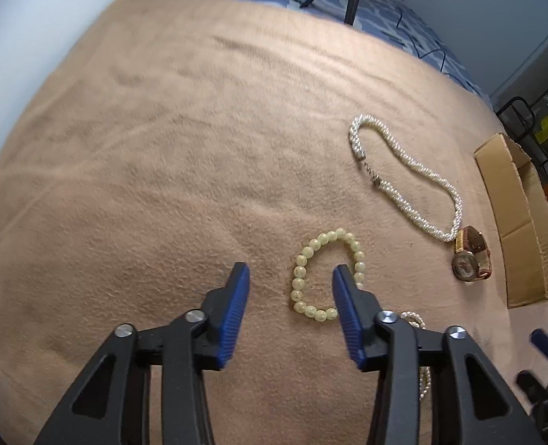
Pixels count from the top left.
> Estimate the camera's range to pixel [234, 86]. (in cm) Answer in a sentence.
Pixel [234, 86] appears at a camera distance of 20.5 cm.
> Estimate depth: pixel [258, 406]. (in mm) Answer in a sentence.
The z-distance from the camera to pixel [258, 406] is 122 mm.
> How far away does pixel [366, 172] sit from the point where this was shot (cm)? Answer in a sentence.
The camera is separated from pixel [366, 172] by 20.4 cm.
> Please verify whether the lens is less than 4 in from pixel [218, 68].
no
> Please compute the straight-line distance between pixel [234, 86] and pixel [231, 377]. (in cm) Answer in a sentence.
Taking depth into account, pixel [234, 86] and pixel [231, 377] are 23.6 cm apart.
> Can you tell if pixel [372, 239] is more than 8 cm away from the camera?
yes
